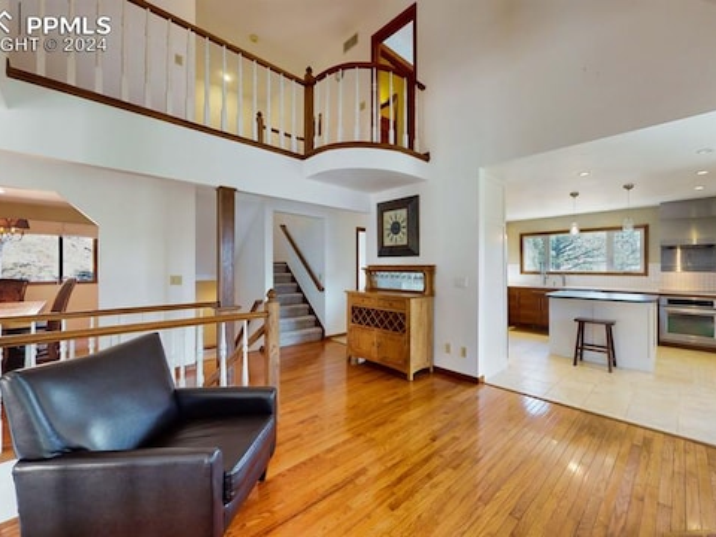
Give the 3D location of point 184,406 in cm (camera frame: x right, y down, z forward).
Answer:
(-98, 81, 207)

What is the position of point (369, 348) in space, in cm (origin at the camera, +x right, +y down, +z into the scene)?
(19, 104, 429)

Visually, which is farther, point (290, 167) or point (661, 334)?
point (661, 334)

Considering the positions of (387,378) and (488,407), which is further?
(387,378)

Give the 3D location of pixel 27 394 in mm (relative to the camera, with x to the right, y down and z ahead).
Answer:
(-1284, 501, 1496)

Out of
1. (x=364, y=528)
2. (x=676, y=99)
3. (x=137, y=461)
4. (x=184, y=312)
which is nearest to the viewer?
(x=137, y=461)

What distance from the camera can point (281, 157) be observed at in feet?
12.8

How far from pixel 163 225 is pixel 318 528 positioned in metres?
3.92

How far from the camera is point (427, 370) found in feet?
13.3

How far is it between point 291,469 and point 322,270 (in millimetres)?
4310

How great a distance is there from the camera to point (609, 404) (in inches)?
110

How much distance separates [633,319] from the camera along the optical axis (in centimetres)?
367

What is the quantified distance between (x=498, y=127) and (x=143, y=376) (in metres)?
3.67

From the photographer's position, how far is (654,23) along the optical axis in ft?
7.47

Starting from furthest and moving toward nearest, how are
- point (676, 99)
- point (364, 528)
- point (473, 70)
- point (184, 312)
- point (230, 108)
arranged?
point (230, 108)
point (184, 312)
point (473, 70)
point (676, 99)
point (364, 528)

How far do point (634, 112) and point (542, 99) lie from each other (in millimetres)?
833

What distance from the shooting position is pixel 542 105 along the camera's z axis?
295 centimetres

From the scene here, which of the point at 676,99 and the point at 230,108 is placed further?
the point at 230,108

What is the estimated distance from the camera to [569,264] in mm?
6145

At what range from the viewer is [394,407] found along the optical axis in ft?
9.99

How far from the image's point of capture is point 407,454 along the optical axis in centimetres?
227

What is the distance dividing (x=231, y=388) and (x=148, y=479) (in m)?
0.72

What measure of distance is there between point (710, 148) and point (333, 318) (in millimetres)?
5642
